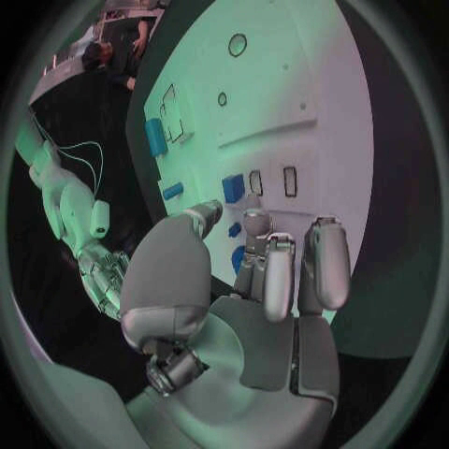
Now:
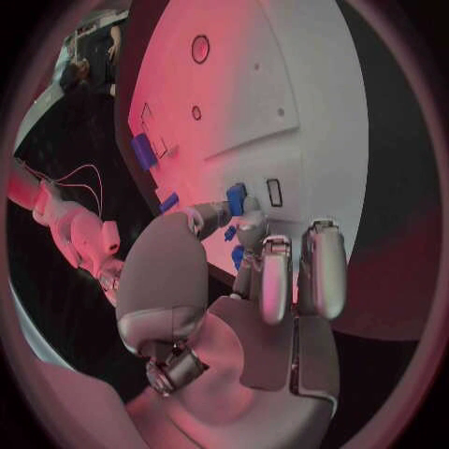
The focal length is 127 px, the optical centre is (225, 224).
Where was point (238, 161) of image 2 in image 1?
[256, 149]
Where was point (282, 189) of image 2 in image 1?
[297, 178]
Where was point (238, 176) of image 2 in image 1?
[252, 164]
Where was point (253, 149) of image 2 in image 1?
[273, 138]
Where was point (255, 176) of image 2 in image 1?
[270, 165]
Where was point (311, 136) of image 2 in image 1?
[326, 131]
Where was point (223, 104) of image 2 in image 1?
[250, 93]
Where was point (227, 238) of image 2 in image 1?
[231, 234]
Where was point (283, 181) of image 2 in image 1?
[299, 171]
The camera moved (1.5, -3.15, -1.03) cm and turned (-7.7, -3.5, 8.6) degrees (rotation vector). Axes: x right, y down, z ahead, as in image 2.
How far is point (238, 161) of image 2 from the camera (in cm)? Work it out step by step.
In image 1: (256, 149)
Lens distortion: too large to triangulate
Estimated depth ≈ 11.7 cm
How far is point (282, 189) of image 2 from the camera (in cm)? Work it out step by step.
In image 1: (297, 178)
Lens distortion: too large to triangulate
Estimated depth ≈ 10.3 cm
